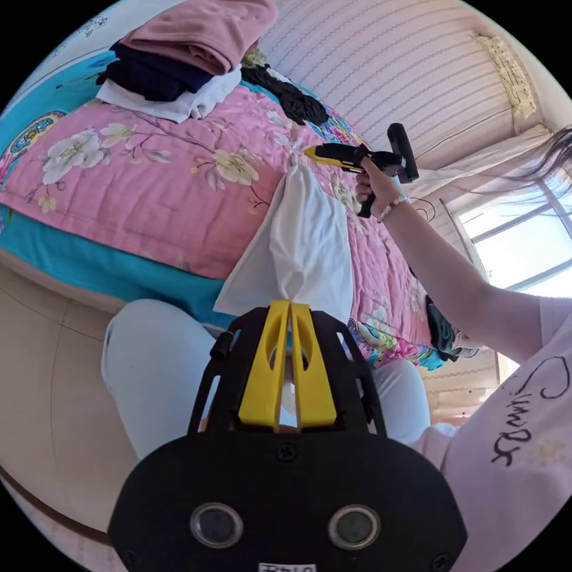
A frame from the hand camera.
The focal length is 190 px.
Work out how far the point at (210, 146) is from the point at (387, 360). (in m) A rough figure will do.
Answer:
0.79 m.
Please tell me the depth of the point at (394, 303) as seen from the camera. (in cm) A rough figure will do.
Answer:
59 cm.
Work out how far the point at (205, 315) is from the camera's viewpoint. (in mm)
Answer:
286 mm.
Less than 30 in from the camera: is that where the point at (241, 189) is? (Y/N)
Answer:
Y.
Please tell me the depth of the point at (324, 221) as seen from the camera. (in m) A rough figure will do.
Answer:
0.48 m.
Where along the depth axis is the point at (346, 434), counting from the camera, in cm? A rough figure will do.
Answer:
5 cm.
